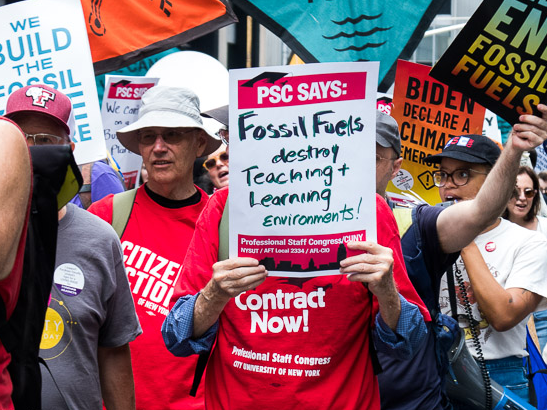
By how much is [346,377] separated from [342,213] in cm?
54

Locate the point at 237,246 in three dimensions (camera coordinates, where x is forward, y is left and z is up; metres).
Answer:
(3.23, 0.10, -0.12)

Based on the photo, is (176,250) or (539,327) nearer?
(176,250)

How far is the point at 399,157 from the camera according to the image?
4.58m

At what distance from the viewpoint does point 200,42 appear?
65.7 feet

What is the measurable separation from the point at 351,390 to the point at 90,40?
3.14m

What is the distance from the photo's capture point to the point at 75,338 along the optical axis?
3.84 metres

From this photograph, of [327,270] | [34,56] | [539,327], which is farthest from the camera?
[539,327]

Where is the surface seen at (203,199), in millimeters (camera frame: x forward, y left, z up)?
(4820, 305, 24)

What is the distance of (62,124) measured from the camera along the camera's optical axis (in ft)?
13.8

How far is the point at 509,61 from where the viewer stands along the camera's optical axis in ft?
12.6

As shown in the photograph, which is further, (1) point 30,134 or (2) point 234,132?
(1) point 30,134

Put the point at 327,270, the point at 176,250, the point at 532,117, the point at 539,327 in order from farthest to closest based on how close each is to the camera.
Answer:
the point at 539,327, the point at 176,250, the point at 532,117, the point at 327,270

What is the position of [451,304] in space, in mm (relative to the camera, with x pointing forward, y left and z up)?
(4874, -789, -441)

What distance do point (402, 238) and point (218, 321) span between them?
96 centimetres

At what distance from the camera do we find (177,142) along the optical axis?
479 centimetres

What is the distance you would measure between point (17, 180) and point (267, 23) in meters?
3.89

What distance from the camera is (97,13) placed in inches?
231

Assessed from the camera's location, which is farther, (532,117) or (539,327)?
(539,327)

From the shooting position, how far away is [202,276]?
3455 mm

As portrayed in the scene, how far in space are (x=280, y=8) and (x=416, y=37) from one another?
0.77m

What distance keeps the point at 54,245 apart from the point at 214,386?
822 millimetres

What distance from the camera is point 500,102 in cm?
384
